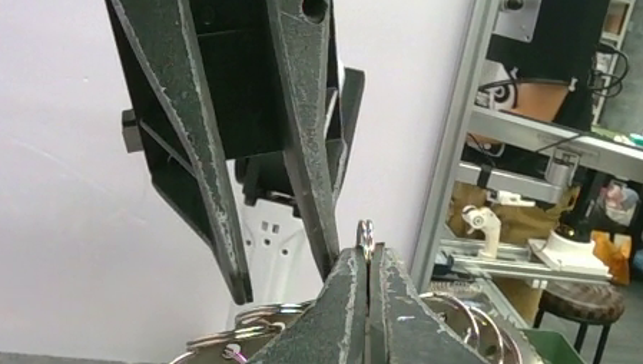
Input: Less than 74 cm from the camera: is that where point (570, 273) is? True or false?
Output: false
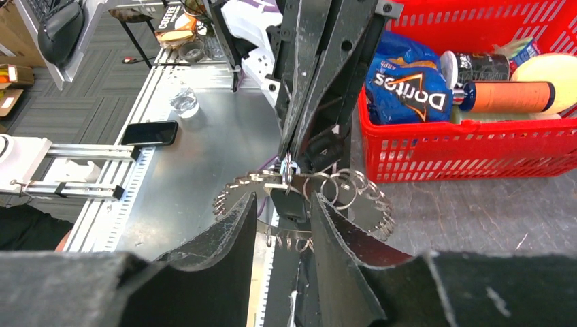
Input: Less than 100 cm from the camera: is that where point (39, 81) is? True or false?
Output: false
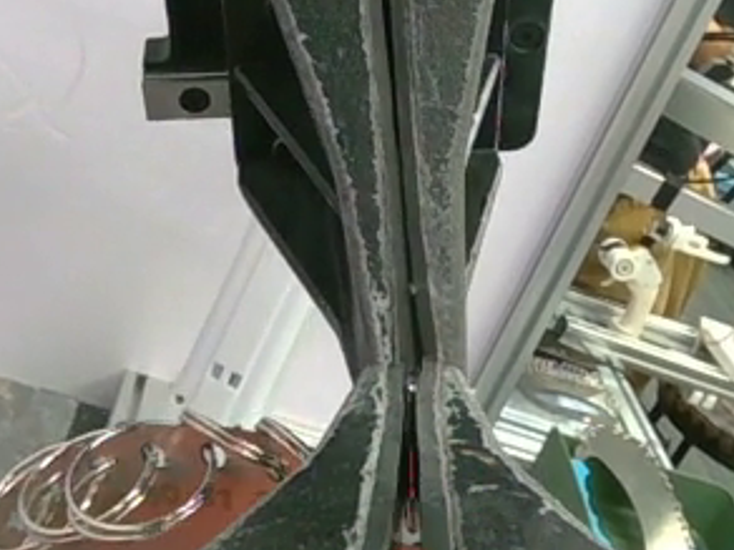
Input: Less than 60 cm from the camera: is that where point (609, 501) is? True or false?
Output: false
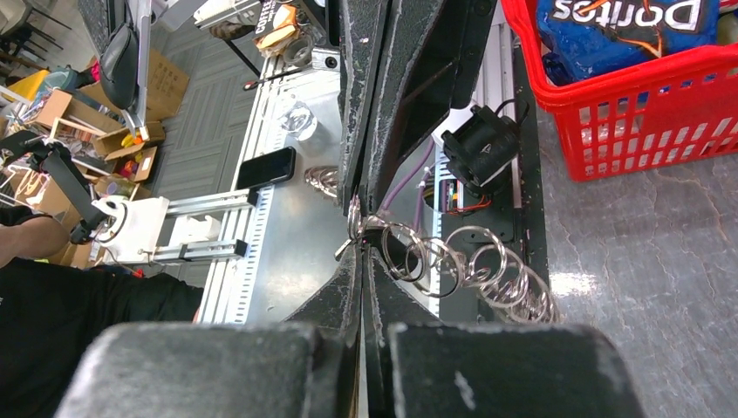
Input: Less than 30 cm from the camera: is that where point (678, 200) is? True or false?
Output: false
